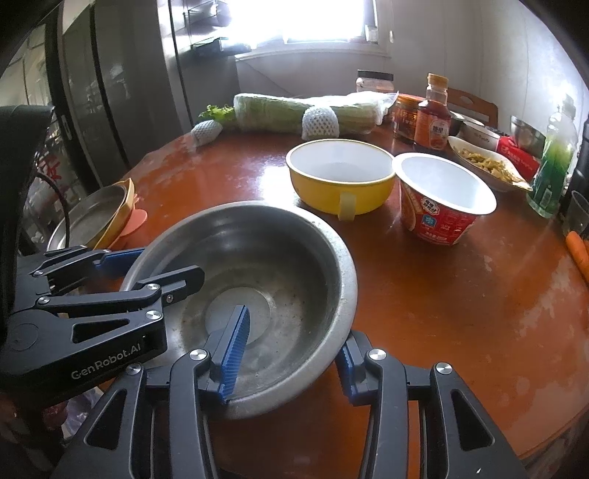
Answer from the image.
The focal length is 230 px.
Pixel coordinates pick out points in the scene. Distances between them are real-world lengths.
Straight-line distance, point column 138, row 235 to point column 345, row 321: 0.25 m.
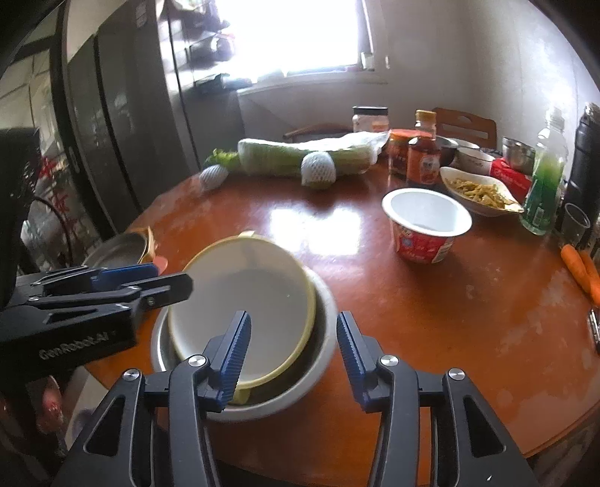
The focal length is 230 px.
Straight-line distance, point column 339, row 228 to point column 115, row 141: 1.28 m.
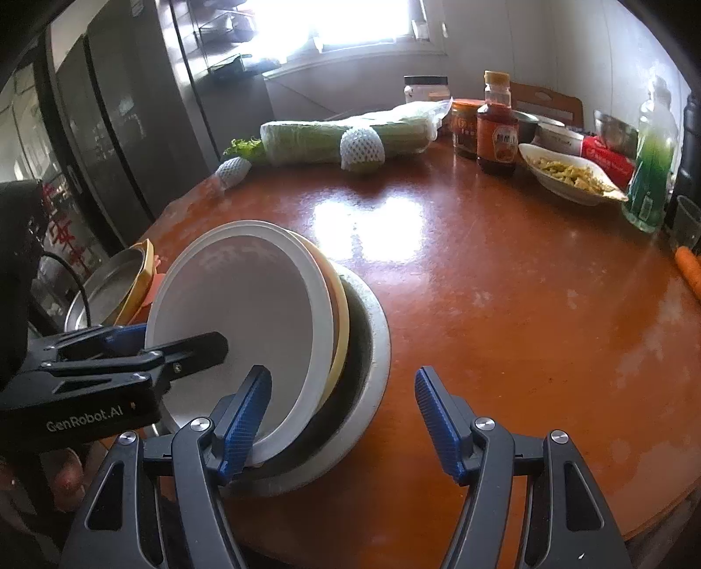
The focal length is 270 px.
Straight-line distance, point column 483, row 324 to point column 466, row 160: 0.32 m.
